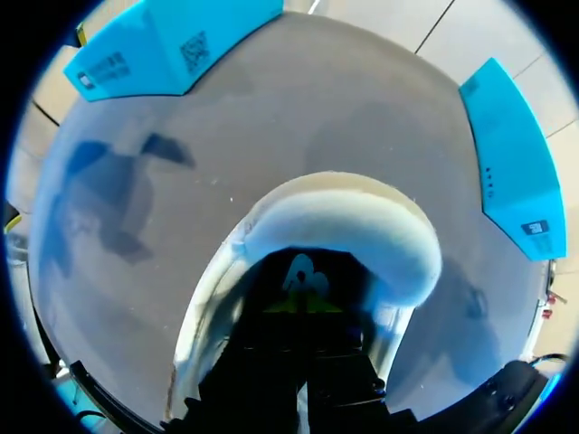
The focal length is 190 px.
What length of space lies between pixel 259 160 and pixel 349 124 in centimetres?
9.5

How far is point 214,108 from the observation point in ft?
0.499

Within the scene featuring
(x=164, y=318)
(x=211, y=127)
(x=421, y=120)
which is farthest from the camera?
(x=421, y=120)

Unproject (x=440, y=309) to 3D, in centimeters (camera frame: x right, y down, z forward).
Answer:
(14.7, 9.4, 14.9)

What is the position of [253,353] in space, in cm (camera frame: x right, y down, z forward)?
(-1.9, 5.1, 6.0)

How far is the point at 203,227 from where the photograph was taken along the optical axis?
0.446ft

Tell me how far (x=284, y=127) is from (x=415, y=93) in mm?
210

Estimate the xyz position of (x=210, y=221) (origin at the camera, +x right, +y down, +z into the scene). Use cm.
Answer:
(-7.2, -0.1, 13.7)

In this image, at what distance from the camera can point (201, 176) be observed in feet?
0.464

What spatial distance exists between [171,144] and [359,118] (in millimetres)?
190

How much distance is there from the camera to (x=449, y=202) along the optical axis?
0.169 metres

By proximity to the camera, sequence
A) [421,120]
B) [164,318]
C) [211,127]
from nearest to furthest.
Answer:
1. [164,318]
2. [211,127]
3. [421,120]

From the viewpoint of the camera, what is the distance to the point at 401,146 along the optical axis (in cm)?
17.0

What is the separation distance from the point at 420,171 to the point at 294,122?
0.137 metres

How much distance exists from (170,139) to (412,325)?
0.981 ft

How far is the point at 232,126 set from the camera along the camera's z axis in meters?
0.151

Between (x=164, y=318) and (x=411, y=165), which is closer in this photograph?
(x=164, y=318)

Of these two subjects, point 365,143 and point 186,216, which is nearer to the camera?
point 186,216

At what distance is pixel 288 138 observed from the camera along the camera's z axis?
6.10 inches

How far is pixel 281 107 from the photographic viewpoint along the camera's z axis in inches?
6.29

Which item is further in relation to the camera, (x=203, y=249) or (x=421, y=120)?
(x=421, y=120)

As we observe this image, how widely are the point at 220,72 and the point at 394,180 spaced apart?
9.16 inches

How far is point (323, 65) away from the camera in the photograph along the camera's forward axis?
17.8 cm
